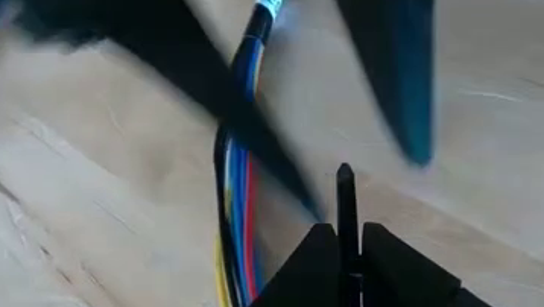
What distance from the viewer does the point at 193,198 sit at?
0.180 meters

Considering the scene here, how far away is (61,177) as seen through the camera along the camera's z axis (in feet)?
0.702

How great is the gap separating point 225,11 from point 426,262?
16.2 centimetres

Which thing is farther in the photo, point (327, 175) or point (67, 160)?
point (67, 160)

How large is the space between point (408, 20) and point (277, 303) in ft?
0.236

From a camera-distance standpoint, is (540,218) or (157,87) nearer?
(540,218)

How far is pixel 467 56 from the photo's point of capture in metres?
0.157

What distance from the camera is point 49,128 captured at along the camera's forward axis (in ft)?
0.758

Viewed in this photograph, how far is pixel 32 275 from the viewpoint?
197 mm

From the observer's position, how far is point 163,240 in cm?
17.8

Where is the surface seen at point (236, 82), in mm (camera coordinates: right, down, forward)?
(-8, -15, 109)

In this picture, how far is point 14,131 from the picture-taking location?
0.241 meters

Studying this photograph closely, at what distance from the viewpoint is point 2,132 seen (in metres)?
0.245

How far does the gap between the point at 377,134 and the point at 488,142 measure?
3.4 cm

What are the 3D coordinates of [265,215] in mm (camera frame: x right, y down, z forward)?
(-2, 21, 165)

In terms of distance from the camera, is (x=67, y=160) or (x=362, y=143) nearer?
(x=362, y=143)

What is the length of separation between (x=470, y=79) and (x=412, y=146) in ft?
0.149

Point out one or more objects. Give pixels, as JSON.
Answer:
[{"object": "black ziptie", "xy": [345, 212]}]
